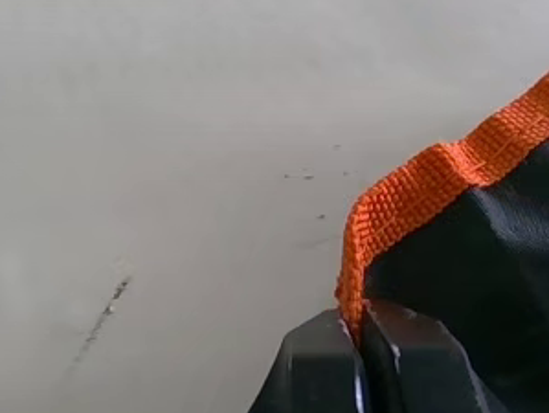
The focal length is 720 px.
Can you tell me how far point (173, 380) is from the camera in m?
0.108

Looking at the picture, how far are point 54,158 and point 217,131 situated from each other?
3.1cm

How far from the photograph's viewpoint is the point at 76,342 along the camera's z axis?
112 mm

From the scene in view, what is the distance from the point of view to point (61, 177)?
0.441ft

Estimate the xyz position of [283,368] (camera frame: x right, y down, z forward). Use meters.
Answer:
(0.001, 0.016, 0.070)

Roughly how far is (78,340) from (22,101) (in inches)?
2.29

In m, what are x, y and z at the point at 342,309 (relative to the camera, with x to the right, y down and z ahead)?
(0.009, 0.014, 0.096)

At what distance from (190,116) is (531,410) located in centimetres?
8.6

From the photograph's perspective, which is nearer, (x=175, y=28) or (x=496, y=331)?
(x=496, y=331)

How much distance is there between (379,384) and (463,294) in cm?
3.5

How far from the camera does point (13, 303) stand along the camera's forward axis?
11.6cm

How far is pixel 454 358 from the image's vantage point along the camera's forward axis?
0.071 metres

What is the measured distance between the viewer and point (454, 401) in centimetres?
6.6

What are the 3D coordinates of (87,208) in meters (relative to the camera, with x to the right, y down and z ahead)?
(-0.033, 0.001, 0.130)

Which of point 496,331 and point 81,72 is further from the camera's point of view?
point 81,72

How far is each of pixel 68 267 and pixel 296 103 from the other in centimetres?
5.7

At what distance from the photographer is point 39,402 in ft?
0.344

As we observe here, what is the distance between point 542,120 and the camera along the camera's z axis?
4.71 inches

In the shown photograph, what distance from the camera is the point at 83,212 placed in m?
0.129
